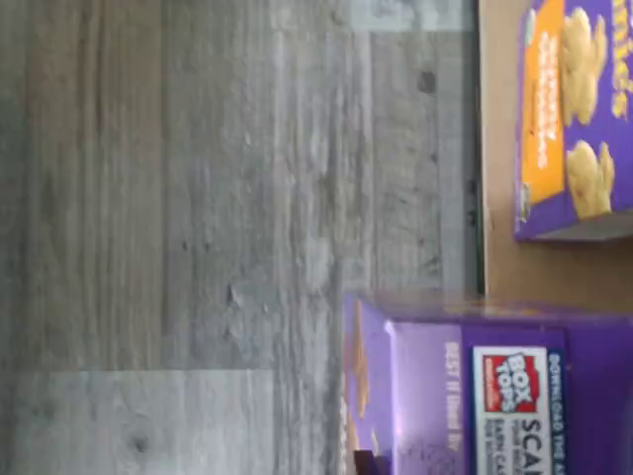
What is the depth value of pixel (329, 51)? Somewhere near 445 mm.
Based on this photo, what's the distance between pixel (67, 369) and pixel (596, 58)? ~386 mm
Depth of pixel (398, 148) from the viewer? Close to 440 mm.
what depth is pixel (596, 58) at I'd estimate 248 mm.
